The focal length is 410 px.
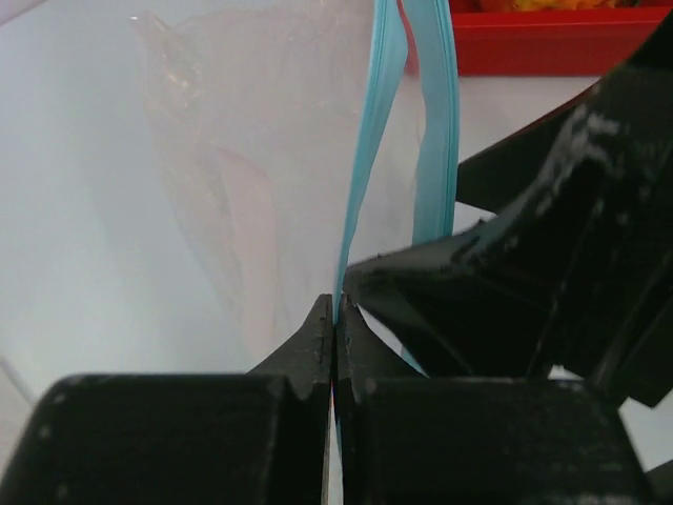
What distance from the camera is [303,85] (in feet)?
1.237

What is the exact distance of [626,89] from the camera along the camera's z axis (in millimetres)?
62

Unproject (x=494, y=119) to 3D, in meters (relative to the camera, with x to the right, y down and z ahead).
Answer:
(0.140, -0.116, 0.361)

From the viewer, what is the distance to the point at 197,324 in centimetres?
34.5

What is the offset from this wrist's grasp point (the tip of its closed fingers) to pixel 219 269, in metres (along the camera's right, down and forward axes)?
(-0.097, -0.002, 0.202)

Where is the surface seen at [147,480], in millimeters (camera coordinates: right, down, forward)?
(-14, 17, 30)

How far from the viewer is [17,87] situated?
0.453 meters

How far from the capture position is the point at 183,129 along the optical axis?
1.294ft

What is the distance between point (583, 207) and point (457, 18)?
0.301 m

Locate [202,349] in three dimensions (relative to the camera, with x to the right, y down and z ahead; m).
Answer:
(-0.110, 0.081, 0.338)

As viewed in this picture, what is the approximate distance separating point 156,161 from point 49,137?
0.129m

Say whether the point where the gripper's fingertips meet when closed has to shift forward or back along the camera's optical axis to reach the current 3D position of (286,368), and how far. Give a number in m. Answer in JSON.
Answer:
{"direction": "back", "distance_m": 0.067}

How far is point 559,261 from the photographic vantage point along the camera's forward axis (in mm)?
81

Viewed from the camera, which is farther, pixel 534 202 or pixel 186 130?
pixel 186 130

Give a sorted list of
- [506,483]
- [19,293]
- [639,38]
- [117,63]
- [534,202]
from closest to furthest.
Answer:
[506,483] < [534,202] < [639,38] < [19,293] < [117,63]

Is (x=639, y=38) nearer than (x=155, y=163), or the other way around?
(x=639, y=38)

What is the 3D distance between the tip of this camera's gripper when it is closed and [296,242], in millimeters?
189

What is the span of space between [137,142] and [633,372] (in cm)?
43.2

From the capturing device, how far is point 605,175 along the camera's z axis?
62 mm

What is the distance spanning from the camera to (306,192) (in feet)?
1.127

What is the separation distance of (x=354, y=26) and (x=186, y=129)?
18.6cm

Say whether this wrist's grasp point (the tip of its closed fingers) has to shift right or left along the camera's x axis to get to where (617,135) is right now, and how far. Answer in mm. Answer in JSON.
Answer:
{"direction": "right", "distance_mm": 42}

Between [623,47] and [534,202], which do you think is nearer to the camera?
[534,202]

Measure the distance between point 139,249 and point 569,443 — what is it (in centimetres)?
39.6

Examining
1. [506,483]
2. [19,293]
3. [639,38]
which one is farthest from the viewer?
[19,293]

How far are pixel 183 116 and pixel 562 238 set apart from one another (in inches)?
15.56

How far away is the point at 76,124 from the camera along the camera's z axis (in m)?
0.426
